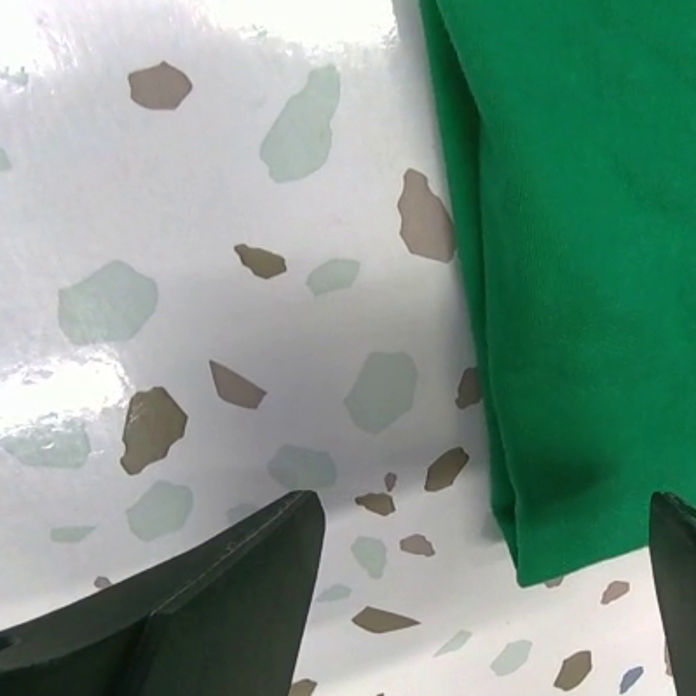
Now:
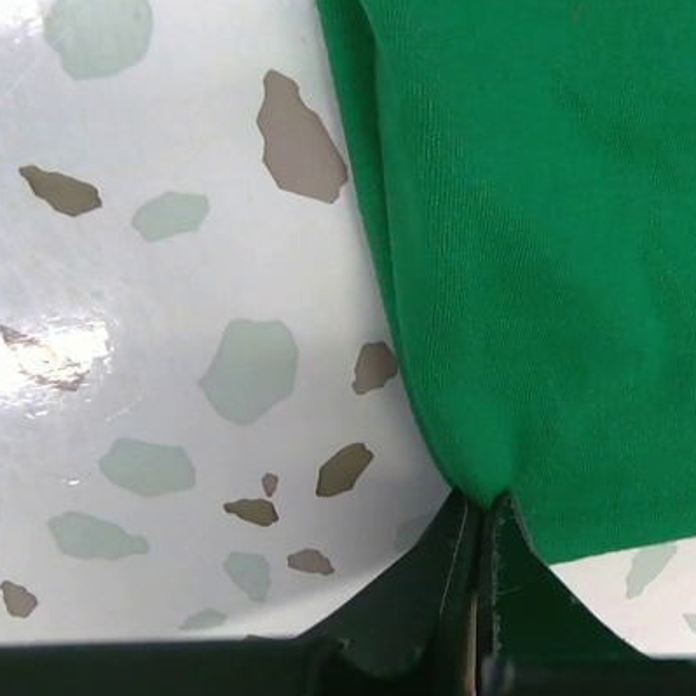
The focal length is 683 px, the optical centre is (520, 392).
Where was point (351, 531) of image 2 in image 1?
[449, 519]
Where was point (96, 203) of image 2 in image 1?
[283, 269]
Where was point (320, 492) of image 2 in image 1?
[427, 488]
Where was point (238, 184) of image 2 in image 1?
[381, 251]
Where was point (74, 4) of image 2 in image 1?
[281, 132]
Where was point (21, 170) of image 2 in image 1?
[235, 247]
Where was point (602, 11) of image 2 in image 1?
[648, 116]
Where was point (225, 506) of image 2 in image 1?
[356, 499]
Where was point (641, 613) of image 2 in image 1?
hidden
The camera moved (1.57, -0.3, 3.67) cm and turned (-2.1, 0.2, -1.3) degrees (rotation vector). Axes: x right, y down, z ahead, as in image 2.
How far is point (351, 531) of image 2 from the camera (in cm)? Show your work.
Same point in image 1: (449, 519)
Lens distortion: small
Without the rotation = (449, 519) rotated by (2.1, -0.2, 1.3) degrees = (444, 492)
Shift in x = 444 - 351 = 93 px
Pixels from centre = 444 - 520 = -76 px
Depth = (focal length * move right - pixels from centre * move ahead) / shift = (683 * 1.57 - (-76) * 3.67) / 93 = (1072.31 - (-278.92)) / 93 = 1351.23 / 93 = 14.5 cm
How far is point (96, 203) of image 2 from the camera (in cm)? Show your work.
Same point in image 1: (283, 269)
Lens distortion: small
Without the rotation = (283, 269) rotated by (2.1, -0.2, 1.3) degrees = (282, 237)
Shift in x = 282 - 96 = 186 px
Pixels from centre = 282 - 520 = -238 px
Depth = (focal length * move right - pixels from centre * move ahead) / shift = (683 * 1.57 - (-238) * 3.67) / 186 = (1072.31 - (-873.46)) / 186 = 1945.77 / 186 = 10.5 cm
